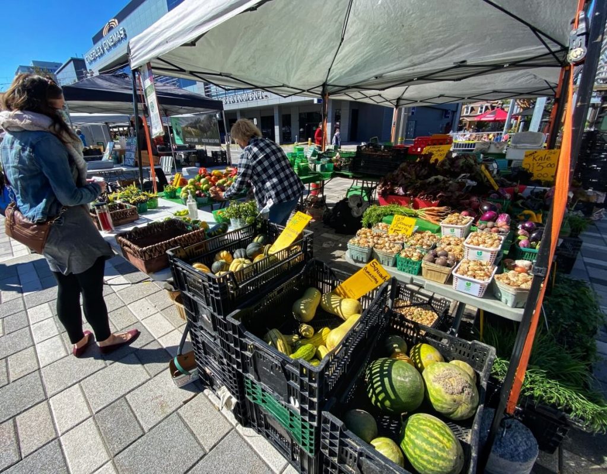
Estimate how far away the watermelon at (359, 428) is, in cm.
128.1
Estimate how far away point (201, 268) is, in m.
1.86
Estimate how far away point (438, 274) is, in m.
1.94
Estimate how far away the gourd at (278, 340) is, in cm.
153.6
